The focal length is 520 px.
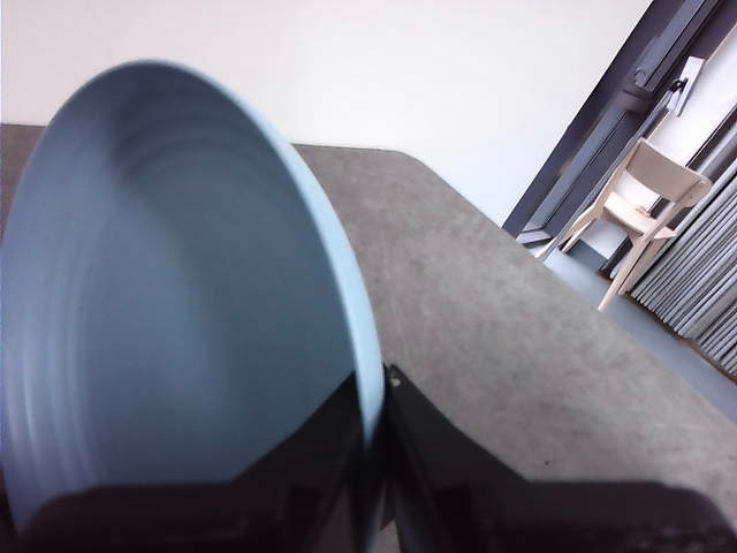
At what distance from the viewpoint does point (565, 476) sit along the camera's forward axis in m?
0.468

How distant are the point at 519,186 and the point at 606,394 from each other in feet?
3.045

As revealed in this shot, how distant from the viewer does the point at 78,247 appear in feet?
0.685

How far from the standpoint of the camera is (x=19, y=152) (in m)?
0.478

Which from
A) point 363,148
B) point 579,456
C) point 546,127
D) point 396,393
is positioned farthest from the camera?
point 546,127

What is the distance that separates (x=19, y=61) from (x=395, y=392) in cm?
54.6

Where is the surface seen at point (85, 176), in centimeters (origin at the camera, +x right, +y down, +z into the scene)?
(-11.1, -3.8, 20.0)

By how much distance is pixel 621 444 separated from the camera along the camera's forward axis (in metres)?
0.544

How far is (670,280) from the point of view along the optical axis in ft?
9.772

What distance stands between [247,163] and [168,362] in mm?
83

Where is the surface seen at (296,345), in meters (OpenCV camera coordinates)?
(-0.025, 0.021, 0.162)

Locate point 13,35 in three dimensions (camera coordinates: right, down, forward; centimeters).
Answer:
(-32.5, -21.7, 46.5)

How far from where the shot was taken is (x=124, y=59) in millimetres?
543

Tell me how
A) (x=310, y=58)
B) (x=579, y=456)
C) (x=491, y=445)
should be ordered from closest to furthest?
(x=491, y=445), (x=579, y=456), (x=310, y=58)

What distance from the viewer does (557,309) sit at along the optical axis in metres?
0.725

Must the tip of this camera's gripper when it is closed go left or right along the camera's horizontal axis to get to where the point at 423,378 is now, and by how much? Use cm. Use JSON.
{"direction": "right", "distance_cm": 4.3}

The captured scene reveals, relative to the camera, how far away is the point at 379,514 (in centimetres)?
11.2

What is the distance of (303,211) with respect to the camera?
14.9 cm

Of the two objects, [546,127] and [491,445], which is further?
[546,127]

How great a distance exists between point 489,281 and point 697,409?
1.020 ft

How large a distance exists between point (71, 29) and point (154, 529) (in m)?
0.576

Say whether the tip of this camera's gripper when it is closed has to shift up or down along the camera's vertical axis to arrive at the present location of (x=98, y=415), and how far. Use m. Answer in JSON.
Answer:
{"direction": "down", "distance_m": 0.027}

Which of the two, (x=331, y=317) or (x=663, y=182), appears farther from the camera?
(x=663, y=182)

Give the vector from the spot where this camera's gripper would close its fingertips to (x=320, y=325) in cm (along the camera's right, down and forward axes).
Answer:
(-1.7, -1.3, 2.2)

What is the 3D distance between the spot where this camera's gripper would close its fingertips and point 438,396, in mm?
355

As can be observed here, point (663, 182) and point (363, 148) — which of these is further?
point (663, 182)

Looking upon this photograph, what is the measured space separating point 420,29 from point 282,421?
76.3 cm
